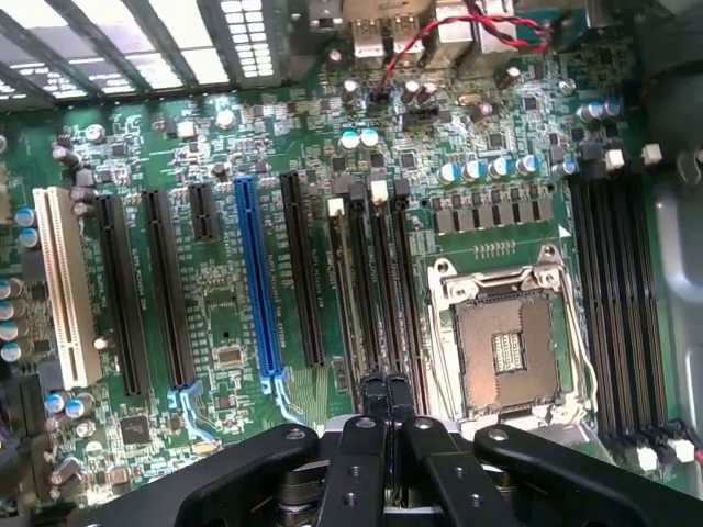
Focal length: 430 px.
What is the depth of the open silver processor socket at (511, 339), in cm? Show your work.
True span ≈ 7.7 cm
Opposite edges: (432, 349), (581, 331)
Span in pixels = √((581 − 432)² + (349 − 331)²) = 150 px
Distance = focal length × true span ÷ span in pixels = 430 × 7.7 ÷ 150 = 22.1 cm
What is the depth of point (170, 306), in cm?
19.1
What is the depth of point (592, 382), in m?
0.220
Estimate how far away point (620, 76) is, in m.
0.222
